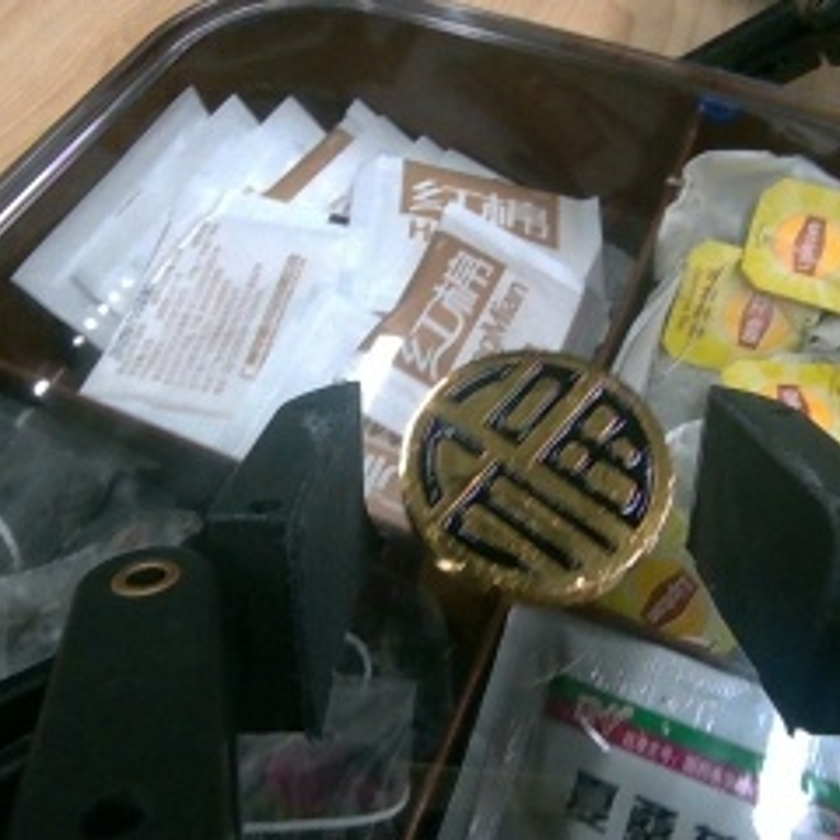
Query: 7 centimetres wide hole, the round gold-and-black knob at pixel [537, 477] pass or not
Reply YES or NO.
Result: YES
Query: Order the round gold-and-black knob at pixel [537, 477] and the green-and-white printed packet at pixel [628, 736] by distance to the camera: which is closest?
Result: the round gold-and-black knob
